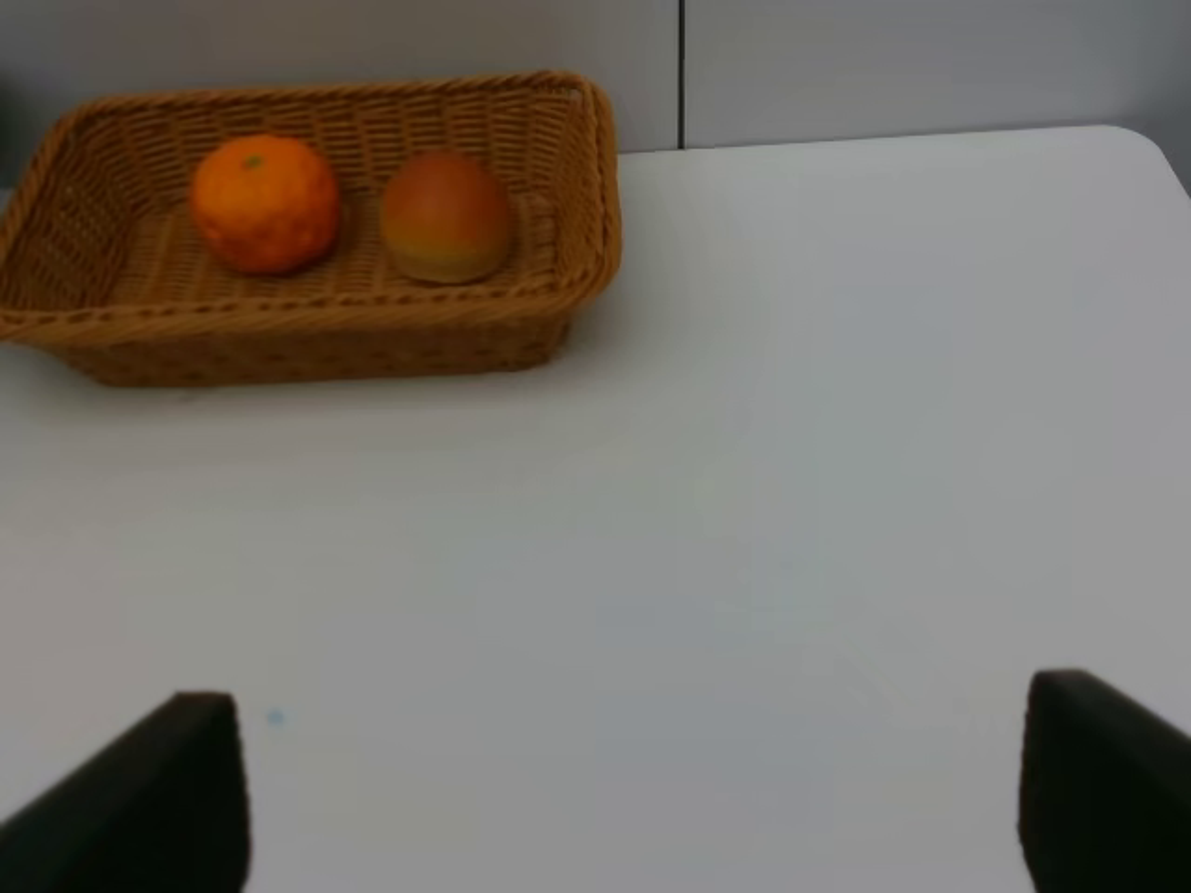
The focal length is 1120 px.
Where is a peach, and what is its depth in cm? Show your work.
Position in the image: (449, 218)
Edge pixels: (380, 217), (518, 217)
Size in the image = 518 - 380 = 138 px
Physical size: about 6.9 cm
Depth = focal length * physical size / size in the image = 1120 * 6.9 / 138 = 56.0 cm
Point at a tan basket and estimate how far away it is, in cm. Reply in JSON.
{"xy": [600, 186], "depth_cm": 54.1}
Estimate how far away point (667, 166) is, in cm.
66.4
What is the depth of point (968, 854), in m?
0.377
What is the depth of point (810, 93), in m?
0.648
